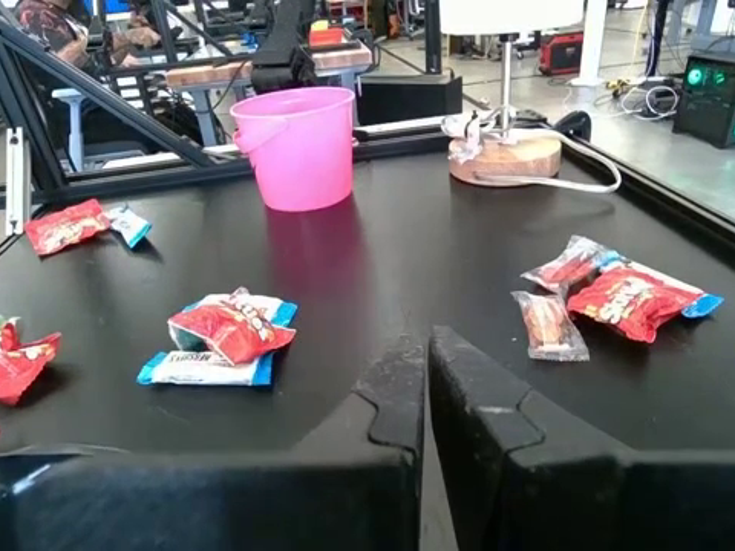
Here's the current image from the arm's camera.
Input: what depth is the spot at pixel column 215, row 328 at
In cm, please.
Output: 34.5 centimetres
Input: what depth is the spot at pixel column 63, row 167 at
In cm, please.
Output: 72.8 centimetres
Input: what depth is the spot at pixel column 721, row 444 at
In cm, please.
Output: 25.8 centimetres
